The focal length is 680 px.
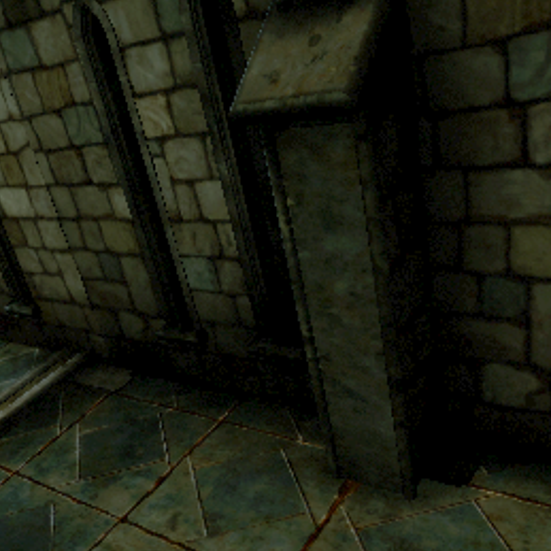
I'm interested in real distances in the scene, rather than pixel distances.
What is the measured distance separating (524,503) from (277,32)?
2913 millimetres

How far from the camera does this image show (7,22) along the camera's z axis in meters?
5.09

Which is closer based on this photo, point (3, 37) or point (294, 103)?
point (294, 103)

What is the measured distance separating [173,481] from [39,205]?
2.76 metres

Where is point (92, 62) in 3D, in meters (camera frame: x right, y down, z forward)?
(-1.30, -1.44, 4.83)

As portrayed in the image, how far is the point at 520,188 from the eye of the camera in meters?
3.68

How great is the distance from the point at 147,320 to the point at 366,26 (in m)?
3.33

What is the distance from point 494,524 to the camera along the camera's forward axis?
3.94 m

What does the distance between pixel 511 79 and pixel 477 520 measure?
235cm

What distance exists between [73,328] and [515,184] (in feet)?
14.4

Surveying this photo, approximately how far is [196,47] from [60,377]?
3424mm

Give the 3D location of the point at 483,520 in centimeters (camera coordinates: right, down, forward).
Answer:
(118, 143, 398)

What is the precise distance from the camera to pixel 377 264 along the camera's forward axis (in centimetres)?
356

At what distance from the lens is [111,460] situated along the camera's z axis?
5.12m

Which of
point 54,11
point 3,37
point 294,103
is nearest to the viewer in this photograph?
point 294,103

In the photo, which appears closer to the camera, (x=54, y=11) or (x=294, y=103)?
(x=294, y=103)

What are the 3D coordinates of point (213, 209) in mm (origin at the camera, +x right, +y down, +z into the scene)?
(-462, -429, 4837)

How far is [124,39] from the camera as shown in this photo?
458cm

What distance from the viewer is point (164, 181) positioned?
4966 mm

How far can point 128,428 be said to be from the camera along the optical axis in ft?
18.0

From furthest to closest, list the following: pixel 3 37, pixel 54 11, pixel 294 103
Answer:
1. pixel 3 37
2. pixel 54 11
3. pixel 294 103

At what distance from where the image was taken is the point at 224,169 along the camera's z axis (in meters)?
4.60
